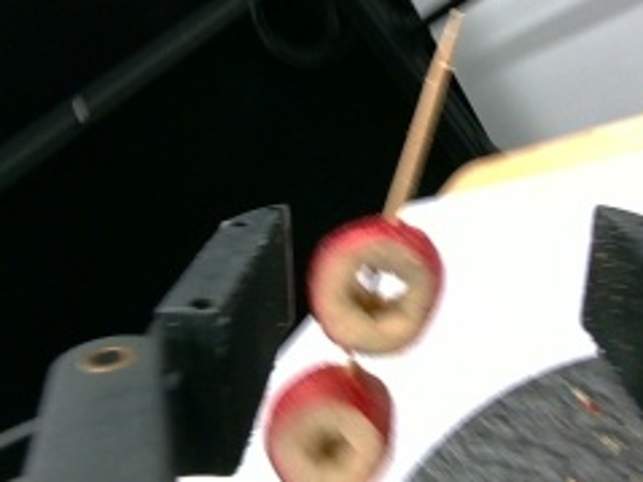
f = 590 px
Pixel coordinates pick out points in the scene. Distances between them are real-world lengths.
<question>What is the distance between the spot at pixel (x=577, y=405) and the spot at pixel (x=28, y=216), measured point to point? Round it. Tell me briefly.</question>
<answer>That's roughly 1.2 m.</answer>
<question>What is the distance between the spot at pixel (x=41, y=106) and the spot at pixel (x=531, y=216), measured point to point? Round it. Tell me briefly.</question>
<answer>That's roughly 1.1 m.</answer>
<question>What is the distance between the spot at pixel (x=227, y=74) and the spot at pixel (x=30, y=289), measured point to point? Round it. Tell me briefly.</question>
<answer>That's roughly 0.6 m.</answer>
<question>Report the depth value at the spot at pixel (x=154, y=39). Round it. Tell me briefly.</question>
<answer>Roughly 1.4 m from the viewpoint.</answer>
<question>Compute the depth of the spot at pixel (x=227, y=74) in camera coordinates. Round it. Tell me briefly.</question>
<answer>Close to 1.5 m.</answer>
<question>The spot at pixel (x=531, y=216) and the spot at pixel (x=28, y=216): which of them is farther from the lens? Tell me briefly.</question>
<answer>The spot at pixel (x=28, y=216) is further away.</answer>
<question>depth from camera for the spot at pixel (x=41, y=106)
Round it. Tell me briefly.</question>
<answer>The spot at pixel (x=41, y=106) sits about 1.3 m away.</answer>
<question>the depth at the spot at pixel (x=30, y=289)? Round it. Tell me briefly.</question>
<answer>The spot at pixel (x=30, y=289) sits about 1.3 m away.</answer>
